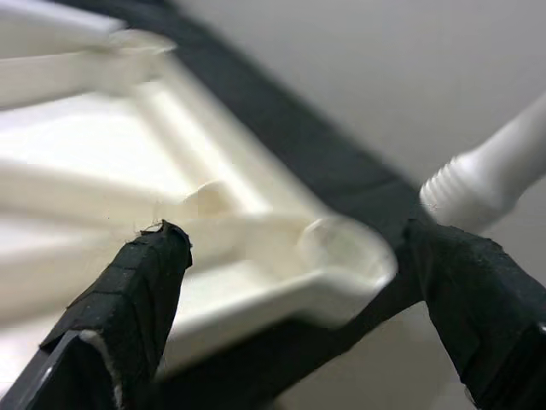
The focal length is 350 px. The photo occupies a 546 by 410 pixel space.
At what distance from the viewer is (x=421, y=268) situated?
94 mm

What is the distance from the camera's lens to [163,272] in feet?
0.272

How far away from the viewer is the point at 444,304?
0.082m

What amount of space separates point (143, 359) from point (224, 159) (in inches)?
9.08

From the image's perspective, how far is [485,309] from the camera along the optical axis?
0.070 meters

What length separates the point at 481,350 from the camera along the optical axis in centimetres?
7.0

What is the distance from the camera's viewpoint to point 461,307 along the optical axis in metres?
0.076

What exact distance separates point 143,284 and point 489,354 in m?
0.070

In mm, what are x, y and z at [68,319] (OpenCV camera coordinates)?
(-37, 20, 62)

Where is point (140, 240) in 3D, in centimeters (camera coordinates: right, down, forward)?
(-3.4, 0.9, 8.7)

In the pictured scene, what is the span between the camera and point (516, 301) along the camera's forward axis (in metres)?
0.064

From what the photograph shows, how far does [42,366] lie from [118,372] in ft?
0.041

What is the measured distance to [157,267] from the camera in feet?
0.260

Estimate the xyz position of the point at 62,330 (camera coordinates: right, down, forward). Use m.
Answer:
(-0.037, 0.021, 0.060)

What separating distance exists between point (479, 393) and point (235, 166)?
0.240 meters

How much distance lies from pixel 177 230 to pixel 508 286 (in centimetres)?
7.6

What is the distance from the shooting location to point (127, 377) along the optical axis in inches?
2.63
